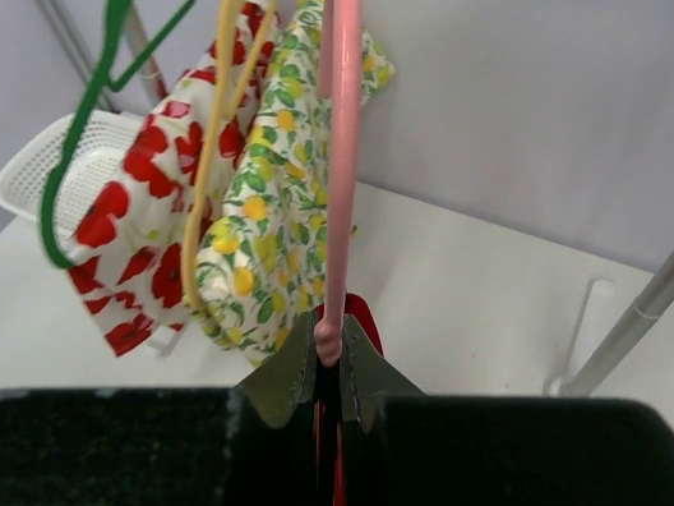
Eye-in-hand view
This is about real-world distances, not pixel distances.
**Can you measure point x=153, y=297 to point x=77, y=1?**
63.5 cm

**Say how far point x=49, y=216 is from point x=423, y=3.**
46.4 cm

**Report the depth value at point x=49, y=216.**
33.4 cm

